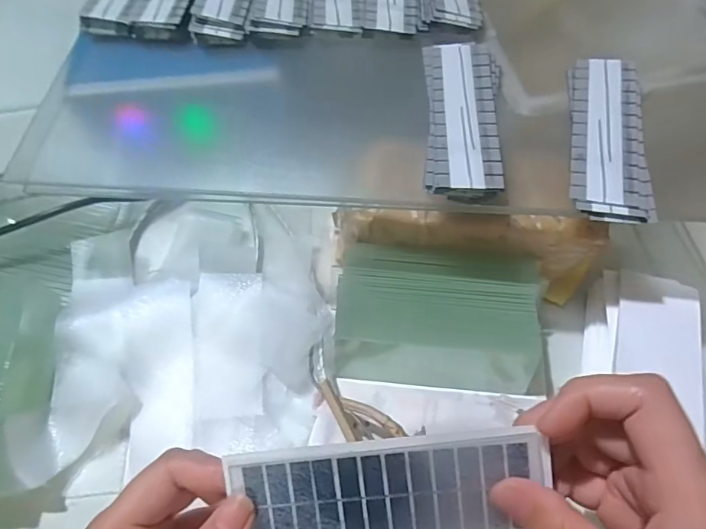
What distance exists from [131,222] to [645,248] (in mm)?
426

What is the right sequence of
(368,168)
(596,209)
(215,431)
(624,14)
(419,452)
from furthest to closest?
(624,14), (368,168), (215,431), (596,209), (419,452)

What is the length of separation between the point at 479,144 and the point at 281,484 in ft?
0.73

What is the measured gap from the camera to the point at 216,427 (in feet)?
1.03

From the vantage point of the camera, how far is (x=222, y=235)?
1.238ft

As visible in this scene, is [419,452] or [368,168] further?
[368,168]

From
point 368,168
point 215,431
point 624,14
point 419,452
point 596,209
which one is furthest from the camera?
point 624,14

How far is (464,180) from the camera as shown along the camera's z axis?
28.5 cm

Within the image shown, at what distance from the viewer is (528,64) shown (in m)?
0.38

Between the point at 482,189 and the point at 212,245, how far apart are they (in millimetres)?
203

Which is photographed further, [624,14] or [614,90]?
[624,14]

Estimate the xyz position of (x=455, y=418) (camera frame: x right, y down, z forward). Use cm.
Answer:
(7.0, 10.5, 32.6)

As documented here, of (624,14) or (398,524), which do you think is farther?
(624,14)

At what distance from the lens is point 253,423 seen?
0.32 metres

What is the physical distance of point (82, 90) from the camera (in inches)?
13.64

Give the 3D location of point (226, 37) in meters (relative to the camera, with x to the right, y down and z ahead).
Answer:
(-0.094, -0.168, 0.355)

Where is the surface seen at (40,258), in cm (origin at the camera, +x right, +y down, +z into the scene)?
(-23.9, -0.4, 36.6)

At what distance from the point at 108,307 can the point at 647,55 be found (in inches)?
17.24

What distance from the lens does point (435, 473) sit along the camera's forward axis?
0.686 ft

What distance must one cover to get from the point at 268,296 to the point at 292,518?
0.537 ft

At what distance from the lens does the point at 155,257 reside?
0.38m

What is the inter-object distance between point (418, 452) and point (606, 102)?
25.9cm

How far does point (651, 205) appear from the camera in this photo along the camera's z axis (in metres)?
0.28
